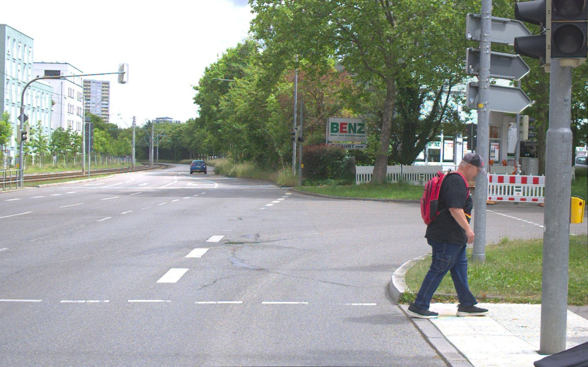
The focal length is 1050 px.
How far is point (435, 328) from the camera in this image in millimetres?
9489

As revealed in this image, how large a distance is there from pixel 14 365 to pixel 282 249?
9.79 m

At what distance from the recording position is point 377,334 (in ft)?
30.5

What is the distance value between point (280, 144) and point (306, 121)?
13.2 m

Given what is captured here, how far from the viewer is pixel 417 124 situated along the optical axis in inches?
2112

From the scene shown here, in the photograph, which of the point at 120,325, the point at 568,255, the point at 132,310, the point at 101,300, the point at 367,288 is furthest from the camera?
the point at 568,255

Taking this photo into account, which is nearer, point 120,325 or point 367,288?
point 120,325

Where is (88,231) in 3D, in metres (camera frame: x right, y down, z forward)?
(-4.11, 1.04, 21.16)

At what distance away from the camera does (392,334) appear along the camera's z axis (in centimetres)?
949

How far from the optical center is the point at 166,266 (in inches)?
571

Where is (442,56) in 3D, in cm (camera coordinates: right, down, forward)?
(594, -487, 4154)

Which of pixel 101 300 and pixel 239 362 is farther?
pixel 101 300

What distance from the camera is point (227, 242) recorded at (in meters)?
18.6

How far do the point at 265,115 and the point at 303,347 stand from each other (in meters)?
61.5

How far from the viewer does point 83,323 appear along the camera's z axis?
32.1 ft

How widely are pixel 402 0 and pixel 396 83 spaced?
4216mm

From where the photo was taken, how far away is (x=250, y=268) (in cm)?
1450

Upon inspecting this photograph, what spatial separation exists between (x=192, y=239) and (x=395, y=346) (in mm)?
10555

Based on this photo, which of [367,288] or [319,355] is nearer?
[319,355]

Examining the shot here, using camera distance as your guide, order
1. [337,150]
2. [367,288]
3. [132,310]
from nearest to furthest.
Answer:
[132,310] < [367,288] < [337,150]

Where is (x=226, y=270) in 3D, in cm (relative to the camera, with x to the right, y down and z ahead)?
(-90, 122, 1429)

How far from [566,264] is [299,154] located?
47.9 metres

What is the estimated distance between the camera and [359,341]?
9.12 metres
